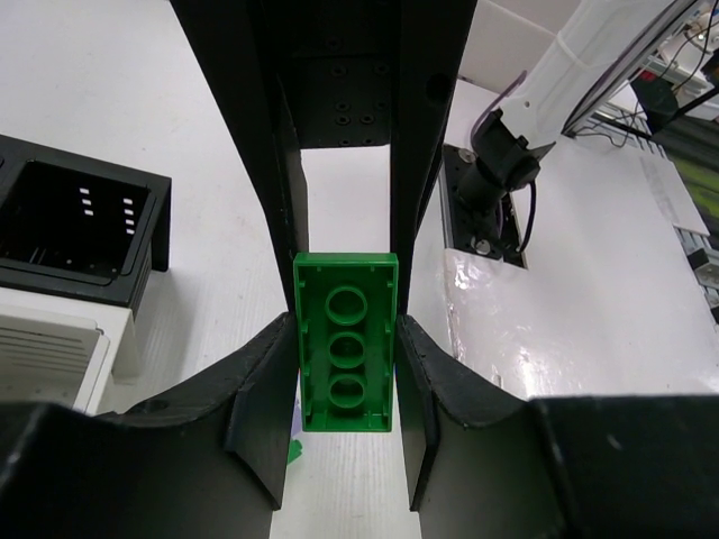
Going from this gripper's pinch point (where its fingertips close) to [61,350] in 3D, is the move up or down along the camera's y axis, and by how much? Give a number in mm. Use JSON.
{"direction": "down", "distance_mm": 31}

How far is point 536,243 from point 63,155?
1.894 ft

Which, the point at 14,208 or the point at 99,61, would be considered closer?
the point at 14,208

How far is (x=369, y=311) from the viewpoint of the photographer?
0.472 ft

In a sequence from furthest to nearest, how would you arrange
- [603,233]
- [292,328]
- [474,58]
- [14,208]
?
[474,58], [603,233], [14,208], [292,328]

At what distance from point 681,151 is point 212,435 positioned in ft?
9.461

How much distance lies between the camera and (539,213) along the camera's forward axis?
0.683 meters

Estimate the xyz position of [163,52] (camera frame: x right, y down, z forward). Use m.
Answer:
(-0.259, -0.290, 0.565)

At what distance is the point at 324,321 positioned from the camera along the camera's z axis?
0.477 feet

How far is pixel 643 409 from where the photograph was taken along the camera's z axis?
0.033 m

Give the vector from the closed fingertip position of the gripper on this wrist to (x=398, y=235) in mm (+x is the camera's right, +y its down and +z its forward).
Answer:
(18, -30, -3)

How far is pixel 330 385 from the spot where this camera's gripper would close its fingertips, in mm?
22

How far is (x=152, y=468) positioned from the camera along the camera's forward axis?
5.1 cm

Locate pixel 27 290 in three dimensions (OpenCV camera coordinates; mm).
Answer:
(-192, 8, 250)

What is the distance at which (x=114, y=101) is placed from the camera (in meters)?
0.495

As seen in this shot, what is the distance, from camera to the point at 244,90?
0.125 m

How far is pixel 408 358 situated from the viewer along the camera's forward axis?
0.103 meters

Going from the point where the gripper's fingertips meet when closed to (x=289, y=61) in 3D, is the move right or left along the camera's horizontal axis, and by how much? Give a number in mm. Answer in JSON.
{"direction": "left", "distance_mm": 19}

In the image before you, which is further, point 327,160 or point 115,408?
point 327,160

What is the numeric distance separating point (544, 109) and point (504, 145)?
0.061m

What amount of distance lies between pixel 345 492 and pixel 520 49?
744 millimetres

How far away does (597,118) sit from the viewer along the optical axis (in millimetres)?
913

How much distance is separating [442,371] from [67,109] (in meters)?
0.540

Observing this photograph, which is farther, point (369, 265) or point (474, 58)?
point (474, 58)

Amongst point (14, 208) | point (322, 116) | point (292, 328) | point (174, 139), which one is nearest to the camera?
point (292, 328)

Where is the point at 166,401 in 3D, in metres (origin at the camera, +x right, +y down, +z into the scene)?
(-0.035, 0.022, 0.078)

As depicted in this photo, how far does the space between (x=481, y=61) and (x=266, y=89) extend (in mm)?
764
